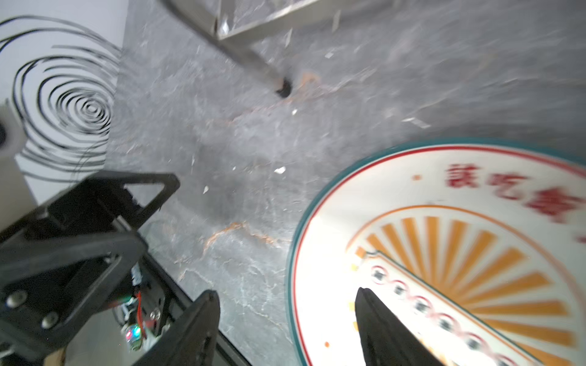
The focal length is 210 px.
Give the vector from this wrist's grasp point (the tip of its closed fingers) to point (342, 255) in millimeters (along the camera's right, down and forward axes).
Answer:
(46, 4, 68)

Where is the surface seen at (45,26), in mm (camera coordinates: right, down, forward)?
(-467, -282, 394)

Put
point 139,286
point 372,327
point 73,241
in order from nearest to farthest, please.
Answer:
point 372,327, point 73,241, point 139,286

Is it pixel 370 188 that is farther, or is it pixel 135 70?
pixel 135 70

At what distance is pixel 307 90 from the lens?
0.612ft

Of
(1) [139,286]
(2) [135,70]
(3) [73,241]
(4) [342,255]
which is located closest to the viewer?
(3) [73,241]

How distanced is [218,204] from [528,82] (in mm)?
266

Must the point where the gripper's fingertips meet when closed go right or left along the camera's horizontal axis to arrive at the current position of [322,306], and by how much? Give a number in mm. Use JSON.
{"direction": "right", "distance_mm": 31}

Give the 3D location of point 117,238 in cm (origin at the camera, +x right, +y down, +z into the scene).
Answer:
(-10.3, 3.2, 12.5)

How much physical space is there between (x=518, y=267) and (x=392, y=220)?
64 millimetres

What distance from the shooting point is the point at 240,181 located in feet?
0.75

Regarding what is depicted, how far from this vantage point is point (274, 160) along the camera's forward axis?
0.20 m

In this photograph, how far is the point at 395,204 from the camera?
0.467 ft

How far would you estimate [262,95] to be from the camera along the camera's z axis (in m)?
0.22

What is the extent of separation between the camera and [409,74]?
0.471 ft

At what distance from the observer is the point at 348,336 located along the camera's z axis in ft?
0.52

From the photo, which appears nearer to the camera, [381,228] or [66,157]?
[381,228]

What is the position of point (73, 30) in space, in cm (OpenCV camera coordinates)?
(-44.1, -29.4, 42.2)

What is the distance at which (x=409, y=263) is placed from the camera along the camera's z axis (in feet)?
0.45

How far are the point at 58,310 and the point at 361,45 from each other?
0.885 feet

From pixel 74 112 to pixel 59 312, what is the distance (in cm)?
51.8

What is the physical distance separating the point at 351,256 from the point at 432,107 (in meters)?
0.11

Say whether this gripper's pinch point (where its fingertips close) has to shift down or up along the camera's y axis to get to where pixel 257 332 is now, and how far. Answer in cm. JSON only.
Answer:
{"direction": "down", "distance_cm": 9.4}

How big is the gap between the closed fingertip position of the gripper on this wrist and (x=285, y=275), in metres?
0.10

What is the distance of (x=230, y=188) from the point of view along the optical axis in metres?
0.24

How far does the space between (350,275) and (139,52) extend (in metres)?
0.49

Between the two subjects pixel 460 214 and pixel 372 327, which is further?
pixel 460 214
